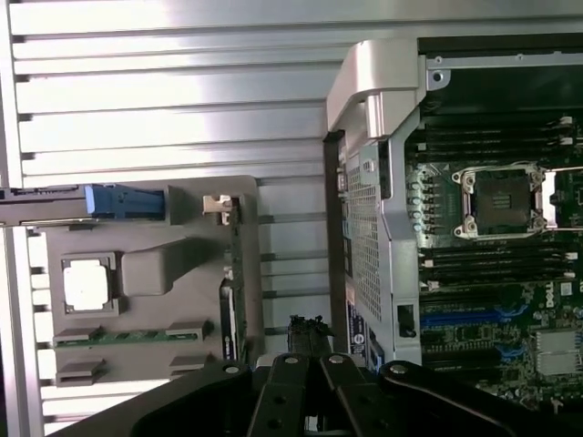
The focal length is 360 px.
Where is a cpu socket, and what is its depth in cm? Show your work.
Location: (501, 195)
Edges: (462, 202), (541, 200)
Span in the image = √((541 − 462)² + (202 − 200)²) = 79 px
True span ≈ 8.1 cm
Distance = focal length × true span ÷ span in the image = 360 × 8.1 ÷ 79 = 36.9 cm
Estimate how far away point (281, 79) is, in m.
0.374
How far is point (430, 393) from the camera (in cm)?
9.1
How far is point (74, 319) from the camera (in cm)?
36.5
